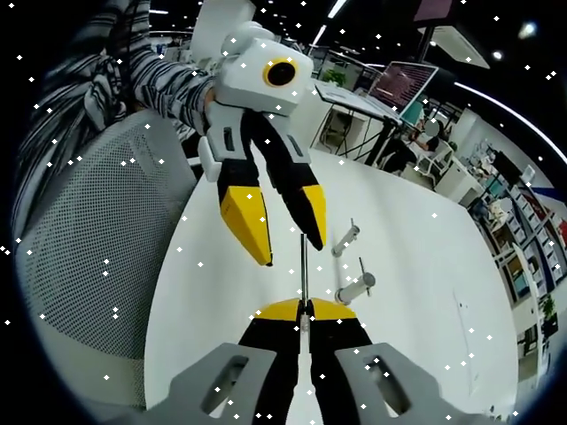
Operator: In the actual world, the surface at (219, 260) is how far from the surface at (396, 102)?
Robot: Somewhere around 65.8 centimetres.
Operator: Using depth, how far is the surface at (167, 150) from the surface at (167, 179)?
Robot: That's roughly 4.9 centimetres.
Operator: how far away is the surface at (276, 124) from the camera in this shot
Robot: Somewhere near 15.6 centimetres.
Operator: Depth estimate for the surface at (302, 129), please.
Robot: About 179.1 centimetres.
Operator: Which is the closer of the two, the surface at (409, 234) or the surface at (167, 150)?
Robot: The surface at (167, 150) sits closer.
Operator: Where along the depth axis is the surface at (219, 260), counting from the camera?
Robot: 23.1 centimetres, roughly.
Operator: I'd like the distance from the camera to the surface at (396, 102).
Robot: I'd estimate 46.5 centimetres.
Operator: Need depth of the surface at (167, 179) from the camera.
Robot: About 24.4 centimetres from the camera.
